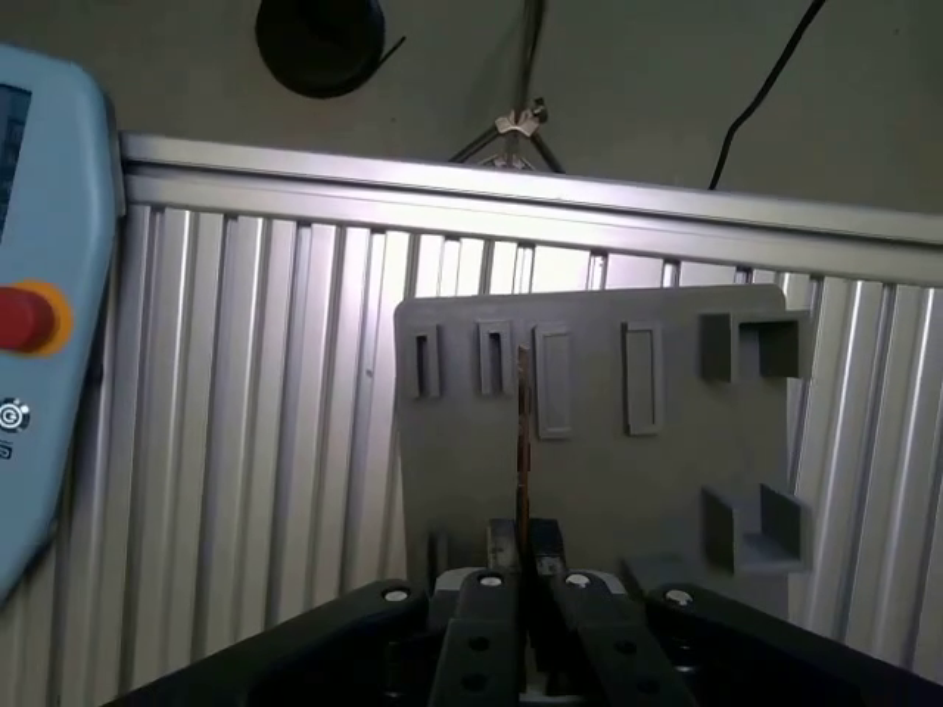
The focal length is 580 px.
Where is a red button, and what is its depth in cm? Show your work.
Location: (27, 317)
Opposite edges: (27, 292), (27, 352)
Size in the image = 352 - 292 = 60 px
True size ~ 2.8 cm
Distance = focal length * true size / size in the image = 580 * 2.8 / 60 = 27.1 cm
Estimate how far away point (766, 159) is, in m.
1.08
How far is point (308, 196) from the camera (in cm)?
30.8
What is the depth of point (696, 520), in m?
0.31
